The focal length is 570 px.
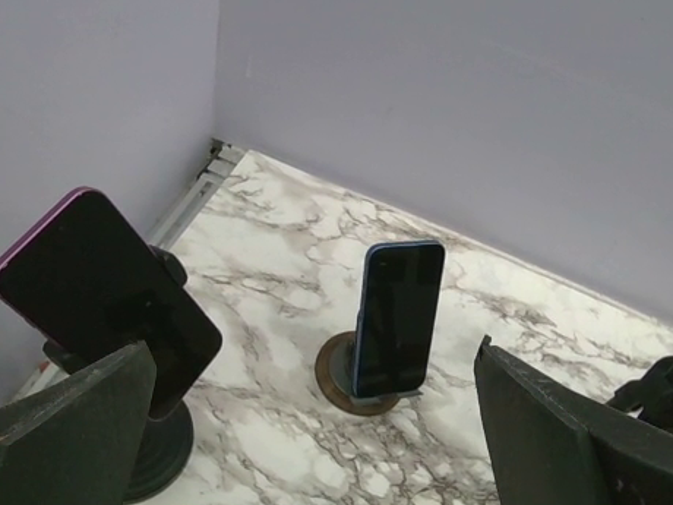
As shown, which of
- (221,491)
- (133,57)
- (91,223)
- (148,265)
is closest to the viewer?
(91,223)

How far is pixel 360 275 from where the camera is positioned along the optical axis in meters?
0.66

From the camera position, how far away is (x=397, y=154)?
70.2 cm

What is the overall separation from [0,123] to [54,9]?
0.281 feet

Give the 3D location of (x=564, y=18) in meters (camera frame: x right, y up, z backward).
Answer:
(0.211, 0.217, -0.541)

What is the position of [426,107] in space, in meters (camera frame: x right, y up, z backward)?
(0.100, 0.161, -0.649)

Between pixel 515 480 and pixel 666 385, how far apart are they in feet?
1.03

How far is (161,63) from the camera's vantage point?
22.34 inches

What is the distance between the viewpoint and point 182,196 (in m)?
0.72

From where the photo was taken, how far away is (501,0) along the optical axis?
550 millimetres

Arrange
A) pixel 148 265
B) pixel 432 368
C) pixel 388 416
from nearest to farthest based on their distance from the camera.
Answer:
pixel 148 265 < pixel 388 416 < pixel 432 368

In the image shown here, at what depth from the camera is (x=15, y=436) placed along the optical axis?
0.09 metres

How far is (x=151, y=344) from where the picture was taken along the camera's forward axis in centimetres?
33.6

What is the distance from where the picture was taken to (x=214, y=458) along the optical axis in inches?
19.17

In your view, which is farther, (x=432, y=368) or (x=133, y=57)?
(x=432, y=368)

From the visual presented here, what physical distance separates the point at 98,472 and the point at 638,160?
0.63 m

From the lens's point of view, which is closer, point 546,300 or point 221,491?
point 221,491

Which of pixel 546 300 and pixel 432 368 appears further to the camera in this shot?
pixel 546 300

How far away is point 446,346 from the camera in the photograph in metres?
0.62

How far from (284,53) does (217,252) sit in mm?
238

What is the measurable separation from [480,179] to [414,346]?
10.53 inches

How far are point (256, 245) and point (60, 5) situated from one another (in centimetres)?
31.8

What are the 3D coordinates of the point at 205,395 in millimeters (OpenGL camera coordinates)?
(-121, -133, -523)
